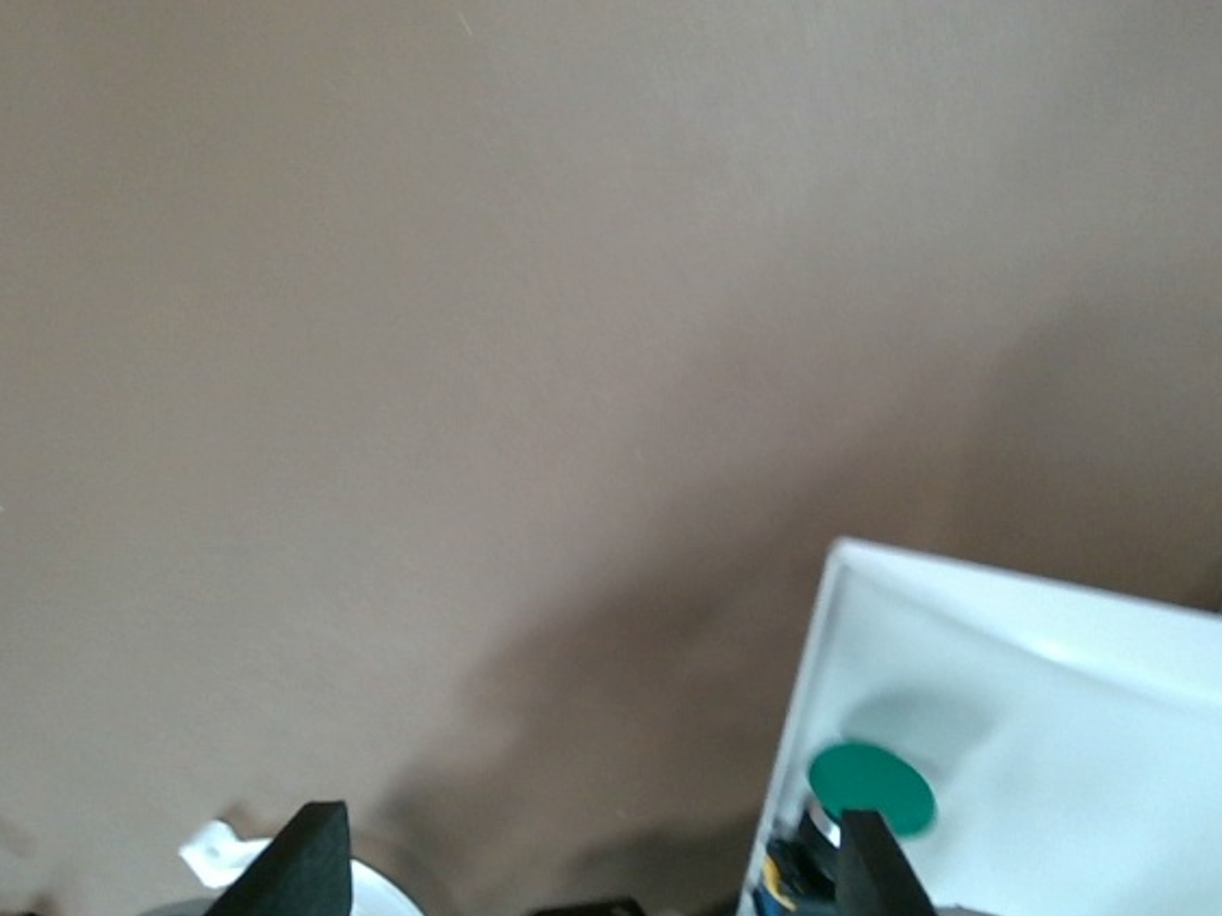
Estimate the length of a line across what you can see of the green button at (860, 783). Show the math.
Real size ≈ 3.6 cm
Endpoints: (809, 770), (933, 803)
Apparent size = √((933 - 809)² + (803 - 770)²) = 128 px
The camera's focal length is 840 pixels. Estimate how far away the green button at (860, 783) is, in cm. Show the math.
Distance from the camera = focal length × real size / apparent size = 840 × 3.6 / 128 = 23.6 cm
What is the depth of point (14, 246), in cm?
36.4
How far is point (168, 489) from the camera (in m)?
0.393
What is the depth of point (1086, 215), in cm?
28.3
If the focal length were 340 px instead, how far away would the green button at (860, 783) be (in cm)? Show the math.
Distance from the camera = focal length × real size / apparent size = 340 × 3.6 / 128 = 9.6 cm
